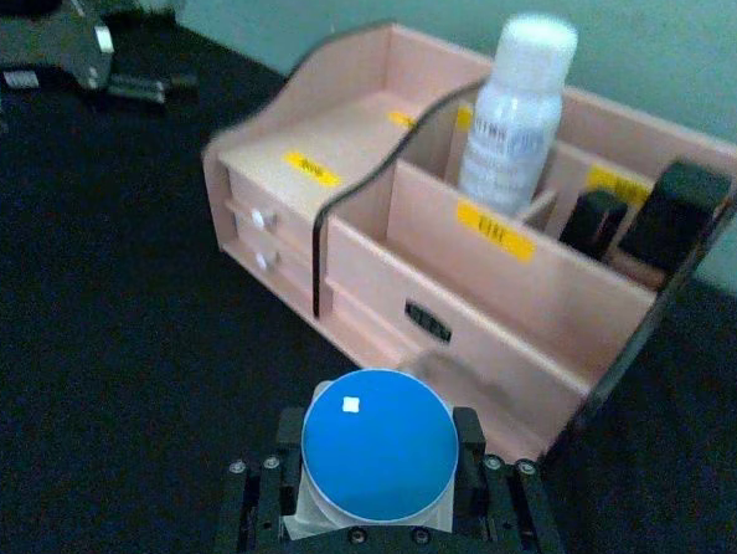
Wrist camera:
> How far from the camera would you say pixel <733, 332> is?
Around 35.7cm.
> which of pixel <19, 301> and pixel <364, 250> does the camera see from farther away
It's pixel <19, 301>.
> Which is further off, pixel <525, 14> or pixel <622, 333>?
The more distant is pixel <525, 14>.
